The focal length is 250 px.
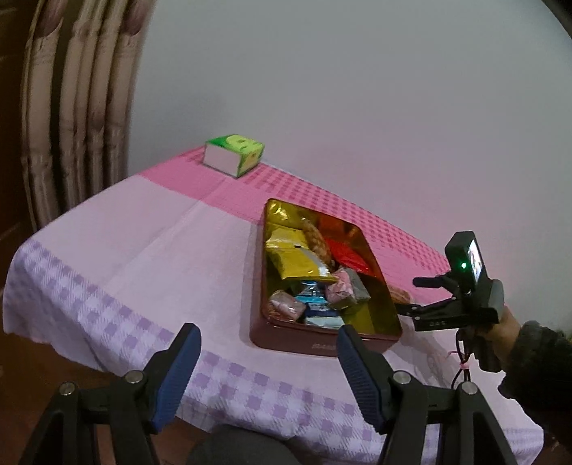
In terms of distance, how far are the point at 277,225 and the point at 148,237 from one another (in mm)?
207

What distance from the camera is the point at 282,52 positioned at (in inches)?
20.84

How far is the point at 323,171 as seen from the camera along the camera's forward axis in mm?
666

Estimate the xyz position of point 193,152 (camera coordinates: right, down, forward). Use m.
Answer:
(-0.235, -0.213, 0.595)

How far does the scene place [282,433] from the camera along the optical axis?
17.6 cm

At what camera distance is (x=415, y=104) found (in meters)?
0.515

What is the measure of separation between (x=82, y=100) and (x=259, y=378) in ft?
2.825

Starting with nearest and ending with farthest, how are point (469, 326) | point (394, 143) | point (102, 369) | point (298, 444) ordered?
point (298, 444) → point (102, 369) → point (469, 326) → point (394, 143)

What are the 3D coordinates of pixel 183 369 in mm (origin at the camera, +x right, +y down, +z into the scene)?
(-40, 53, 80)

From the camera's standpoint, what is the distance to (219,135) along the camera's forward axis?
2.231 feet

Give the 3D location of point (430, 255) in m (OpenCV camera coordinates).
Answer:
(0.419, 0.056, 0.629)

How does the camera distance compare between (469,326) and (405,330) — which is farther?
(405,330)

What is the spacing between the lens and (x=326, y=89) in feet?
1.834

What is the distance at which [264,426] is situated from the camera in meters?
0.177

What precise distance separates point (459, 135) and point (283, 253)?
1.935 ft

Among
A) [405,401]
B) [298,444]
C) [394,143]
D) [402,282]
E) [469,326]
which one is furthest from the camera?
[394,143]

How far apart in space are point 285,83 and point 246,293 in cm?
54.5

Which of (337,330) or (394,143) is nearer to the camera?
(337,330)

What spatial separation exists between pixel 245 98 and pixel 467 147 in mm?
621

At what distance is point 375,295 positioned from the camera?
343mm

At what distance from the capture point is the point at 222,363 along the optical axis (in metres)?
0.214

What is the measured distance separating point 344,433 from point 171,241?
324 mm

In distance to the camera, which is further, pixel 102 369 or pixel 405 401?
pixel 102 369
